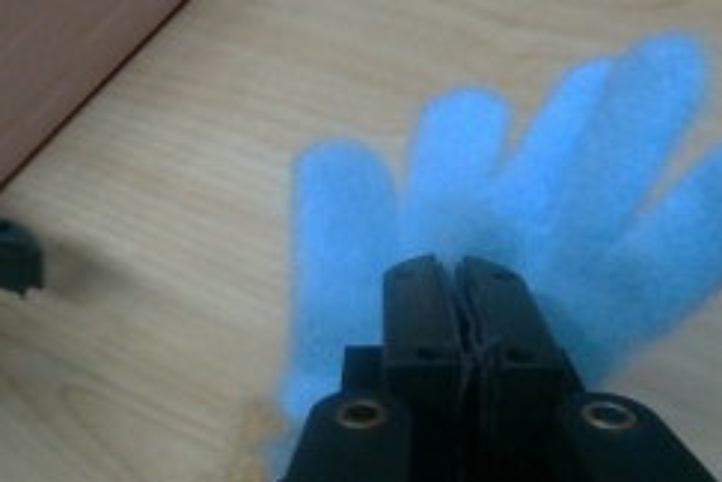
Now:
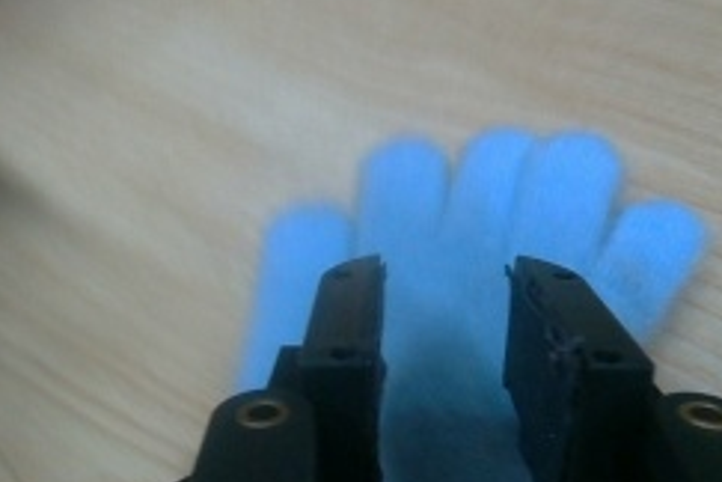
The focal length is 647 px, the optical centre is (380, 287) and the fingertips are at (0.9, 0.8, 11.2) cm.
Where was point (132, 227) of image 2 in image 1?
[198, 292]
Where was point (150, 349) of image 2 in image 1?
[223, 382]
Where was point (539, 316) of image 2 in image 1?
[468, 316]
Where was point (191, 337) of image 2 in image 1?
[252, 370]
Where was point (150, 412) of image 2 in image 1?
[231, 428]
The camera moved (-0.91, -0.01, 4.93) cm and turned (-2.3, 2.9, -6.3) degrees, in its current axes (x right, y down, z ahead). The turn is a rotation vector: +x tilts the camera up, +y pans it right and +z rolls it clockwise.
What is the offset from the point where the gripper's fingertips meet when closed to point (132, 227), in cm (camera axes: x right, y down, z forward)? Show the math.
Match in image 1: (198, 292)
Lens distortion: small
With the camera's turn undone = (198, 292) rotated by (2.3, -2.9, 6.3) degrees = (164, 244)
Shift in x = 164 - 132 = 32 px
Pixels from centre = 164 - 380 = -216 px
Depth = (focal length * move right - pixels from centre * move ahead) / shift = (647 * (-0.91) - (-216) * 4.93) / 32 = (-588.77 - (-1064.88)) / 32 = 476.11 / 32 = 14.9 cm
Right of the camera = (x - centre x) * depth / focal length = (132 - 380) * 14.9 / 647 = -5.7 cm
Down from the camera = (y - centre y) * depth / focal length = (227 - 287) * 14.9 / 647 = -1.4 cm
Offset = (right, down, depth) - fingertips = (-5.7, -1.4, 14.9) - (0.9, 0.8, 11.2) = (-6.6, -2.2, 3.7) cm
Between the fingers? no
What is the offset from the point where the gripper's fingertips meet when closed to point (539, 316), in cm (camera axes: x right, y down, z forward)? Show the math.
Match in image 1: (468, 316)
Lens distortion: small
With the camera's turn undone = (468, 316) rotated by (2.3, -2.9, 6.3) degrees = (433, 298)
Shift in x = 433 - 539 = -106 px
Pixels from centre = 433 - 380 = 53 px
Depth = (focal length * move right - pixels from centre * move ahead) / shift = (647 * (-0.91) - 53 * 4.93) / (-106) = (-588.77 - 261.29) / (-106) = -850.06 / (-106) = 8.0 cm
Right of the camera = (x - centre x) * depth / focal length = (539 - 380) * 8.0 / 647 = 2.0 cm
Down from the camera = (y - centre y) * depth / focal length = (316 - 287) * 8.0 / 647 = 0.4 cm
Offset = (right, down, depth) - fingertips = (2.0, 0.4, 8.0) - (0.9, 0.8, 11.2) = (1.1, -0.4, -3.2) cm
Between the fingers? maybe
